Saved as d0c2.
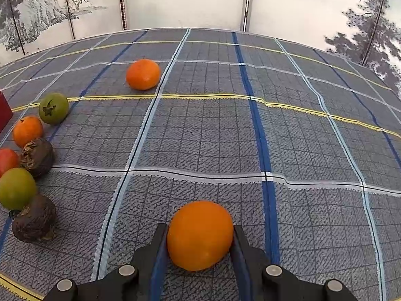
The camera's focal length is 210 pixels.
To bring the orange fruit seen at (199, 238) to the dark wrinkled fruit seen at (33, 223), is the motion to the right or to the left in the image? left
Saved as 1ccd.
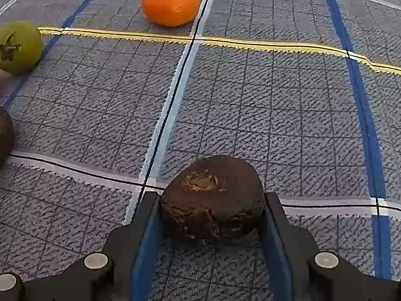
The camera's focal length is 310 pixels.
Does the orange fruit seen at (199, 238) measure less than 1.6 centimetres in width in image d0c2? no
